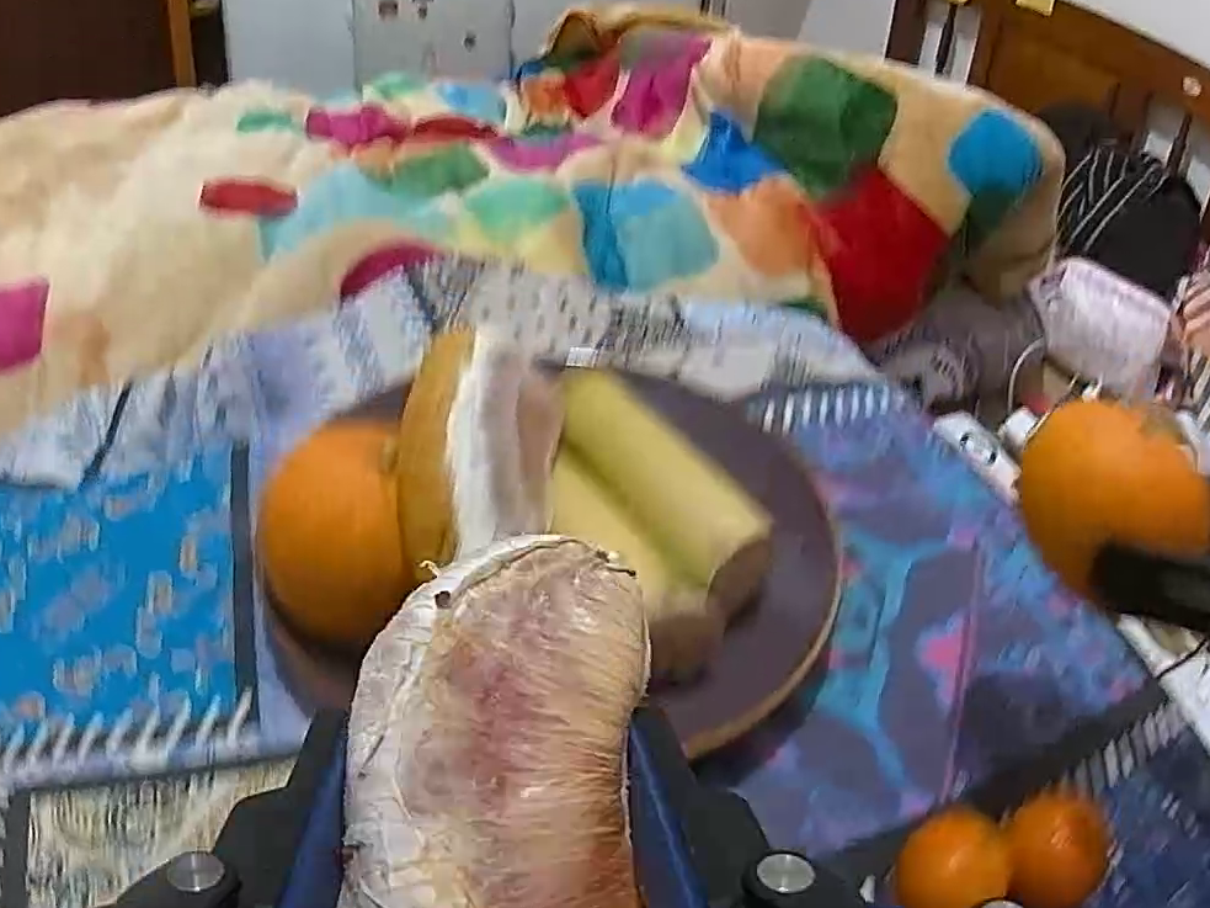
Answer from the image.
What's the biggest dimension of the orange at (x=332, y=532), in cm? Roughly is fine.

6 centimeters

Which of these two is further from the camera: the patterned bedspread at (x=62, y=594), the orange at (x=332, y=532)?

the patterned bedspread

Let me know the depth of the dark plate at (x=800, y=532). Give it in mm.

246 millimeters

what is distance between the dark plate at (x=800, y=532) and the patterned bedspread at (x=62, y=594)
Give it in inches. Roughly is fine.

10 inches

